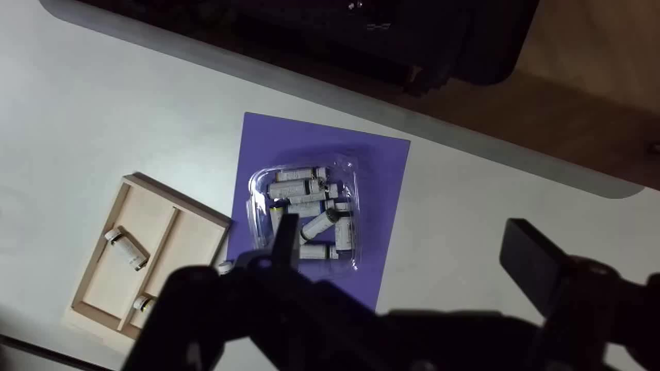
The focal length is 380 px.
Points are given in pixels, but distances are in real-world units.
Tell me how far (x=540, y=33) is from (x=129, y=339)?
1594 millimetres

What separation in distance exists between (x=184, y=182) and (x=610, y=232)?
0.681 meters

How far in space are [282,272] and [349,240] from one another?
0.470 meters

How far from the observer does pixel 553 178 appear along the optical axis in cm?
58.7

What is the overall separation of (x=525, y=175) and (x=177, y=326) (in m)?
0.603

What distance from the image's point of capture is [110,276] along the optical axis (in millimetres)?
640

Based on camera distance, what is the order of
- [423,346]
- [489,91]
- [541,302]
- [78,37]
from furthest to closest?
[489,91] > [78,37] > [541,302] > [423,346]

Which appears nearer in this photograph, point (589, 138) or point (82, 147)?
point (82, 147)

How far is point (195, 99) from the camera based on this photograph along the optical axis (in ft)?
1.913

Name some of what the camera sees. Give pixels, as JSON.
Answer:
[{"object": "clear container", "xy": [355, 205]}]

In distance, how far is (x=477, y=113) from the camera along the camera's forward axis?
4.842ft

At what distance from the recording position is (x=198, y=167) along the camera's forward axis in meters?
0.601

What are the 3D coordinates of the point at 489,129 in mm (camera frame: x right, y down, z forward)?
(620, -229, 1489)

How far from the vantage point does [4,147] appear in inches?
23.99

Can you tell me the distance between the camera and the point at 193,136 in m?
0.593

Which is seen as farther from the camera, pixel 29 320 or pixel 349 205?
pixel 29 320

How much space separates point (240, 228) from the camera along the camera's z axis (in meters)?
0.616

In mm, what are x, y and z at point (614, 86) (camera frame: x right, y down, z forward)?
(1074, -383, 1438)
